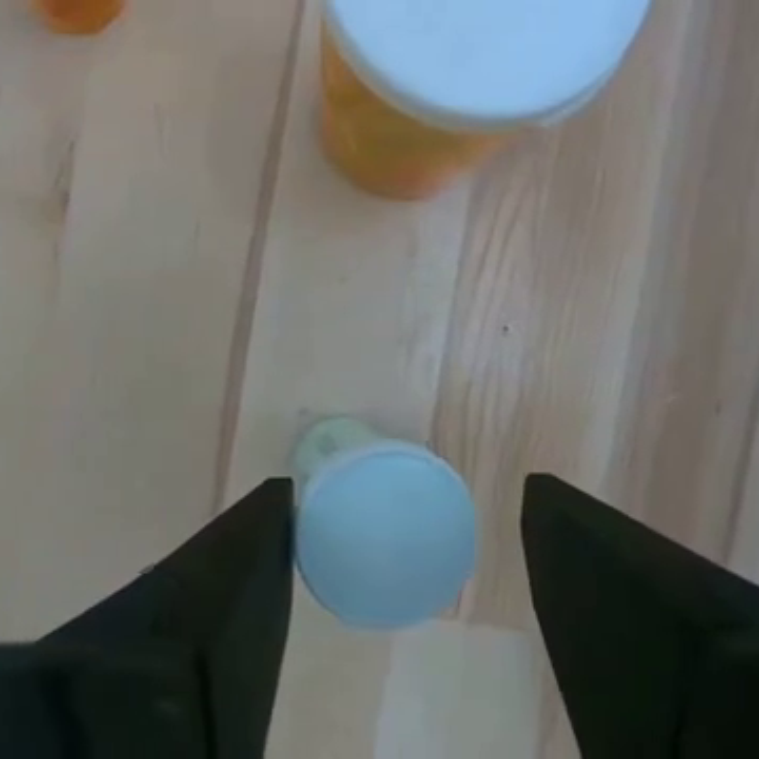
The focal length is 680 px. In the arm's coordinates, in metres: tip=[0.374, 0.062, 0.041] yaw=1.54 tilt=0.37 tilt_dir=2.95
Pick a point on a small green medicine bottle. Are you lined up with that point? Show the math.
Small green medicine bottle: at (382, 528)
Spot straight below the gripper: (390, 498)
Gap right in the image ≈ -0.004 m
Gap up in the image ≈ -0.001 m
Image right, in the arm's axes = (cos(yaw), sin(yaw)) = (cos(1.54), sin(1.54)) = (0.031, 1.000)
Image up, in the arm's axes = (-sin(yaw), cos(yaw)) = (-1.000, 0.031)
Move = gap right · image right + gap up · image up = -0.004 · (0.031, 1.000) + (-0.001) · (-1.000, 0.031) = (0.001, -0.004) m
Target = tip + move = (0.374, 0.062) + (0.001, -0.004) = (0.375, 0.058) m
Length of the move = √(0.001² + (-0.004)²) = 0.004 m
Lined up (within 0.02 m)? 0.004 < 0.02, so yes
